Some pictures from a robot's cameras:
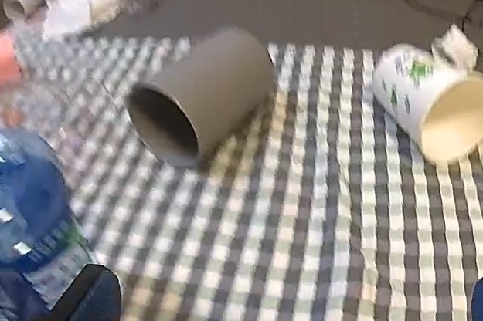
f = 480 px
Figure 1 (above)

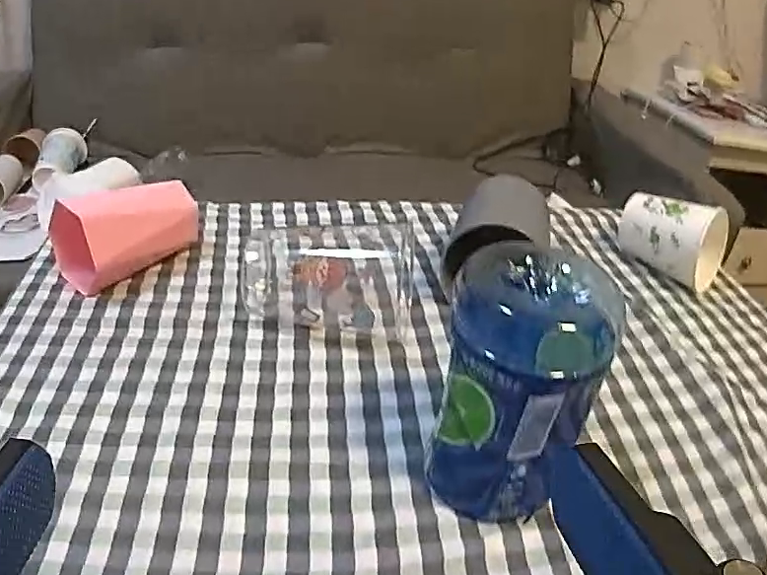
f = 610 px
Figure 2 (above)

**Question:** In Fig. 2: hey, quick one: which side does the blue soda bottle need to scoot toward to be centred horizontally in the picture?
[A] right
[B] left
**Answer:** B

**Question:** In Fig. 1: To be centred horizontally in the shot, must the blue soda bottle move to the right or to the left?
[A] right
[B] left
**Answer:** A

